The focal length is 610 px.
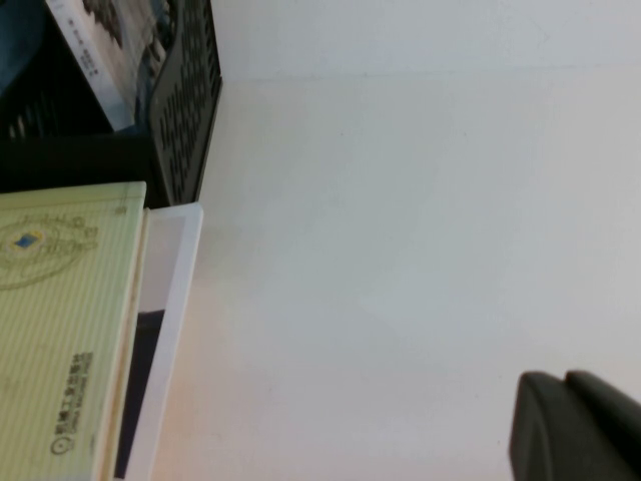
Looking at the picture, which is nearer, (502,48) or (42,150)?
(42,150)

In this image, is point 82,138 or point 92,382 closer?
point 92,382

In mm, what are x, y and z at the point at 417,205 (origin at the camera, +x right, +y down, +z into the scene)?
(68, -33, 422)

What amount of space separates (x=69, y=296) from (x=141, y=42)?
0.264 meters

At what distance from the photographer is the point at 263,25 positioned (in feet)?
1.792

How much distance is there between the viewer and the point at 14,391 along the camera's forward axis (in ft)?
0.762

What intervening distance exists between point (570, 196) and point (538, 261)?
0.251 ft

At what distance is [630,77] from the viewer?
1.834 ft

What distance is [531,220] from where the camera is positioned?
0.406m

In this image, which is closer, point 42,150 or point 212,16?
point 42,150

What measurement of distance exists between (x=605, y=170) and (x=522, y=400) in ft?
1.265

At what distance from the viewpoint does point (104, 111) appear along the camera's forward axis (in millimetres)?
392

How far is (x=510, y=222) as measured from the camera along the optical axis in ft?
1.327

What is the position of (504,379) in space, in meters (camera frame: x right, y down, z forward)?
(0.094, 0.064, 0.310)

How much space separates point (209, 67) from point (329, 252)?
22.4 cm

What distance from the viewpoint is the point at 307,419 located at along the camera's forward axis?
0.294m

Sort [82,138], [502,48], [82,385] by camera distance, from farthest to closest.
[502,48]
[82,138]
[82,385]

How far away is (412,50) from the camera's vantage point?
567 mm

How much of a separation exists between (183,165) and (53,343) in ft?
0.568

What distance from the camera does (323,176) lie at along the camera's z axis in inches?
17.75

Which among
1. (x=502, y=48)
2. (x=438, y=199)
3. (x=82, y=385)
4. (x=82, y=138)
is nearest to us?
(x=82, y=385)

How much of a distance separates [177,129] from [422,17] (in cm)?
27.8

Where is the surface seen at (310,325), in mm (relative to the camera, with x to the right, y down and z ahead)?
(-4, 40, 340)
